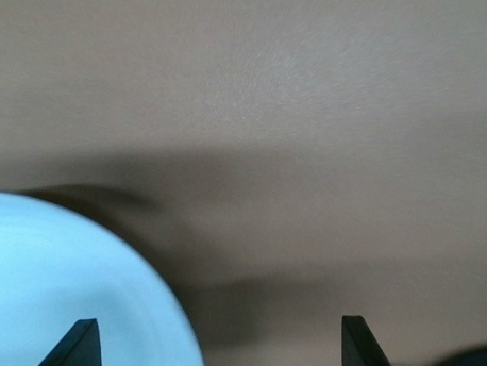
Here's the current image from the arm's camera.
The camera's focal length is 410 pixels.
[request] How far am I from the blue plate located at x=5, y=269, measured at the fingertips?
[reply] 5.0 inches
